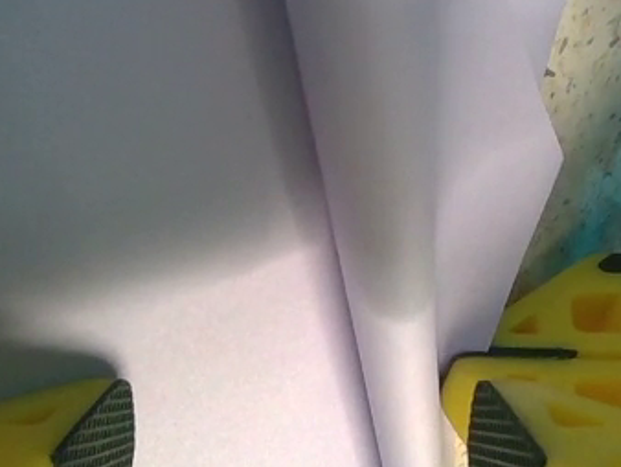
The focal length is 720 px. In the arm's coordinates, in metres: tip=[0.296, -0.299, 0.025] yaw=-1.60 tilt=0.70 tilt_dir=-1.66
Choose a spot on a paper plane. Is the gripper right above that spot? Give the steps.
Paper plane: at (67, 78)
Spot straight below the gripper: (231, 349)
Offset right in the image ≈ -0.017 m
Offset up in the image ≈ 0.047 m
Image right, in the arm's axes = (cos(yaw), sin(yaw)) = (cos(-1.60), sin(-1.60)) = (-0.029, -1.000)
Image up, in the arm's axes = (-sin(yaw), cos(yaw)) = (1.000, -0.029)
Move = offset right * image right + offset up * image up = -0.017 * (-0.029, -1.000) + 0.047 * (1.000, -0.029) = (0.047, 0.016) m
Target = tip + move = (0.296, -0.299) + (0.047, 0.016) = (0.343, -0.283) m
Length of the move = sqrt(0.047^2 + 0.016^2) = 0.050 m
Lined up (within 0.02 m)? 0.050 >= 0.02, so no
